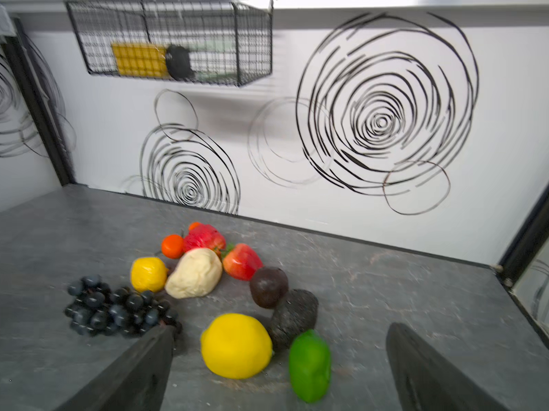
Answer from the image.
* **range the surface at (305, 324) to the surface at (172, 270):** 268mm
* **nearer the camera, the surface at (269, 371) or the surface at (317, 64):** the surface at (269, 371)
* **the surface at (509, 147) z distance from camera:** 399mm
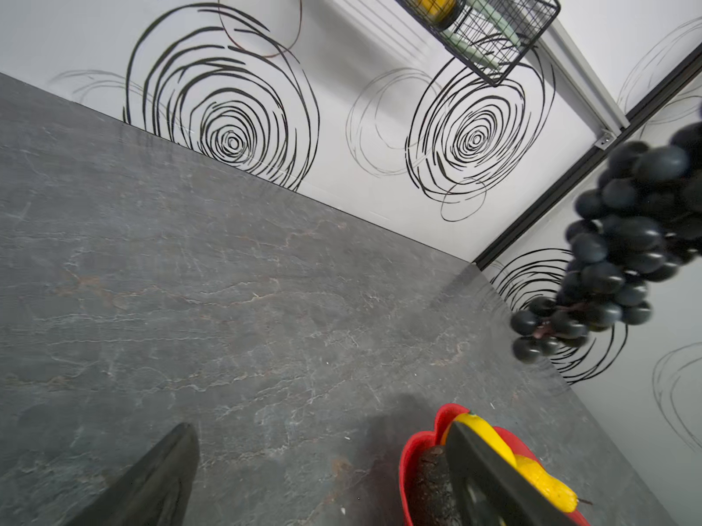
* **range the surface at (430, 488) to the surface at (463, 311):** 432mm
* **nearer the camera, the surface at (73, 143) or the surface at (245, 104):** the surface at (73, 143)
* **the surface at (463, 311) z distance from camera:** 621mm
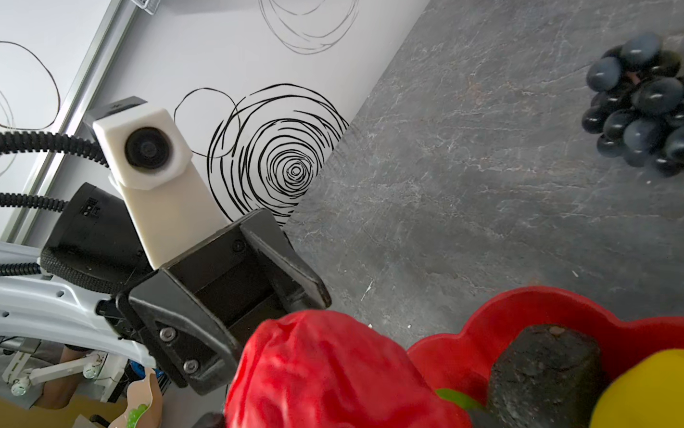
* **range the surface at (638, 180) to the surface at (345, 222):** 339mm
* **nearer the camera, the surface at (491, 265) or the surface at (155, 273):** the surface at (155, 273)
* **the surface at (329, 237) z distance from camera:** 508mm
